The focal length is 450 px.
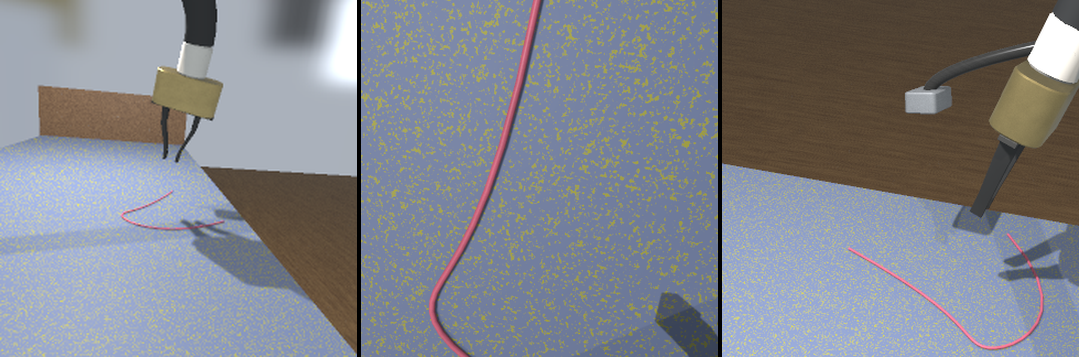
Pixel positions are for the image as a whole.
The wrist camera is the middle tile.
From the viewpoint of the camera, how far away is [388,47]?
22.4 cm

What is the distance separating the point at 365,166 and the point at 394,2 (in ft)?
0.285

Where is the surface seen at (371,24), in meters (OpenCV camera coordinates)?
(-0.085, -0.078, 0.223)

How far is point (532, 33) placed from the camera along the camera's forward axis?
21.0 cm

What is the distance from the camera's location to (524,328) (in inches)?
9.78

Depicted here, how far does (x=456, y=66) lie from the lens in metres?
0.221

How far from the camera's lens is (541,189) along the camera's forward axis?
229mm

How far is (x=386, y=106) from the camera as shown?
232mm

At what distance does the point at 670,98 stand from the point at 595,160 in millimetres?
44

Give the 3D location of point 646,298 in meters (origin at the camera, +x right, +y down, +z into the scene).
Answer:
(0.054, 0.061, 0.234)

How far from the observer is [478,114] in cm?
22.5

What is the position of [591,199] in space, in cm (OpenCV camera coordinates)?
(2.6, 1.1, 22.6)

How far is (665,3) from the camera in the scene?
20.2 cm

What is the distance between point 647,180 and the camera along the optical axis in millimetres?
220
